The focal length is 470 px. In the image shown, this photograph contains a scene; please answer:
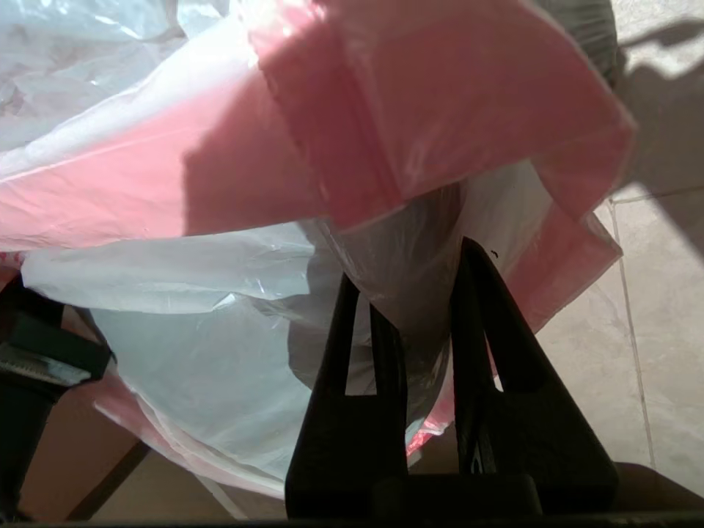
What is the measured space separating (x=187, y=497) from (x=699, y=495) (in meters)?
0.793

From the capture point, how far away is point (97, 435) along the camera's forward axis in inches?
24.50

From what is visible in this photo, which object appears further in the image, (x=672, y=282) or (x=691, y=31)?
(x=672, y=282)

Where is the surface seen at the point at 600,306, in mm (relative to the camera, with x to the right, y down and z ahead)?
(230, 39, 425)

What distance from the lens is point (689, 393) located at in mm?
429

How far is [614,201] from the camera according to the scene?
38.0 centimetres

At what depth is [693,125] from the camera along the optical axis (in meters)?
0.322

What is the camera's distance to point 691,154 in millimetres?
331

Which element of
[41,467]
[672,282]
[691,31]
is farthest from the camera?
[41,467]

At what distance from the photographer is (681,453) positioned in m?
0.466

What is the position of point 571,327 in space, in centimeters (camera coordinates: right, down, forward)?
(21.4, 6.2, 44.9)

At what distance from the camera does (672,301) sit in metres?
0.393

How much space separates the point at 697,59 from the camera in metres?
0.303

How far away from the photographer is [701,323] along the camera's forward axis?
391mm

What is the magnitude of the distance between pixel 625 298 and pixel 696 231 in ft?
0.270

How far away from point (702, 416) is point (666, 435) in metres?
0.042

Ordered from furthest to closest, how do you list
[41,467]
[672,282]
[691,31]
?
[41,467] → [672,282] → [691,31]

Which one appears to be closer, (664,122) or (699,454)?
(664,122)

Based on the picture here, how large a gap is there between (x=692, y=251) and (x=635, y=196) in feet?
0.214

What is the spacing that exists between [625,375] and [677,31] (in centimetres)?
31.0

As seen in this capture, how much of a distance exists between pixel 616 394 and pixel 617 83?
0.307 m

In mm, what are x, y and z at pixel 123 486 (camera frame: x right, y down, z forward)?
(-310, 302, 647)
